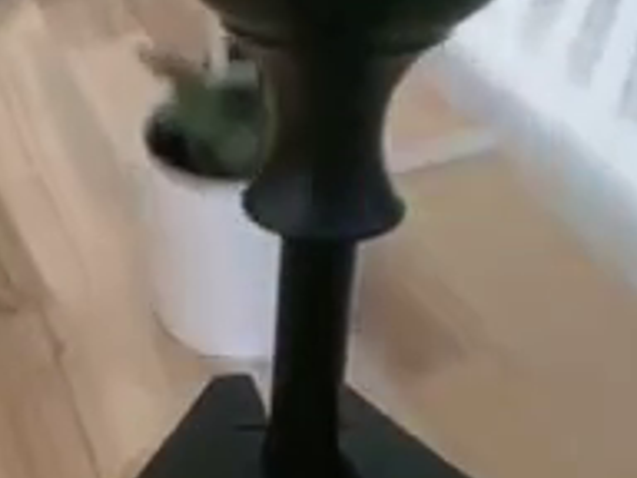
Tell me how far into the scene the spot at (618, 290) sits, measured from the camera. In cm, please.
39.9 centimetres.
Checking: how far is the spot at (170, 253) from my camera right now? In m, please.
0.349 metres.
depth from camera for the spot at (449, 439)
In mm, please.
342 millimetres.
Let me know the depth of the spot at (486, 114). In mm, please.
219 millimetres.
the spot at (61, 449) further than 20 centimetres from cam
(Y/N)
Y.
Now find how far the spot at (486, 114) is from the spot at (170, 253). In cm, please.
15.6 centimetres.
